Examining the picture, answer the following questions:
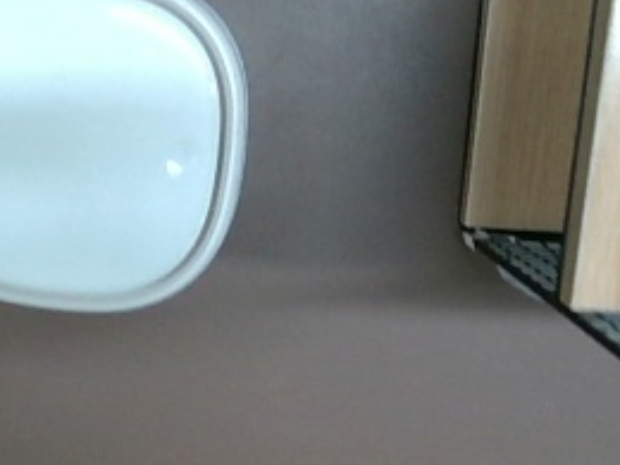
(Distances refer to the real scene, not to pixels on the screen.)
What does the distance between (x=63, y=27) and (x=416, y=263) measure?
0.800ft

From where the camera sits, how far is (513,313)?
51.1cm

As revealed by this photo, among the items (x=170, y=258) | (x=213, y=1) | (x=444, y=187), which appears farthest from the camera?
(x=444, y=187)

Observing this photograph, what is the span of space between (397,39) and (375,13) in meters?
0.017

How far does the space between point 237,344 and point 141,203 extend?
172 millimetres

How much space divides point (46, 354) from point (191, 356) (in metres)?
0.080

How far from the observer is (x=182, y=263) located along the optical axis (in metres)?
0.353

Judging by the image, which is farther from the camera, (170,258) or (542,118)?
(542,118)

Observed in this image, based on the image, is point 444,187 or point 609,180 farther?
point 444,187

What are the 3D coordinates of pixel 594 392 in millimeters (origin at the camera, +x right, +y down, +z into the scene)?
(154, 88, 524)

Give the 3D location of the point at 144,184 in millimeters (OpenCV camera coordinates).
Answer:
(-63, -18, 343)

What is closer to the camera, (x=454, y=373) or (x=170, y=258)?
(x=170, y=258)

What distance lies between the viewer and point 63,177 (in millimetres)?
337

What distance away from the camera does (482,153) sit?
1.562ft

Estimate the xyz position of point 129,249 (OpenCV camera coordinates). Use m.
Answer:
(-0.069, 0.006, 0.347)

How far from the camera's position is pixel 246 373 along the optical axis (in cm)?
50.3

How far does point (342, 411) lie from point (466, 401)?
0.224 feet

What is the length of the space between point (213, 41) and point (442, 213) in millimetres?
198

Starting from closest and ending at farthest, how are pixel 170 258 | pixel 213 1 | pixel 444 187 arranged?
pixel 170 258
pixel 213 1
pixel 444 187

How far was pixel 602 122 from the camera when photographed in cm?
33.0

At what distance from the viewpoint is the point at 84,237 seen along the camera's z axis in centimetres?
34.2

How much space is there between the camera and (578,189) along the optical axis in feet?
1.116

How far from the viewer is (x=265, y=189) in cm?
48.4
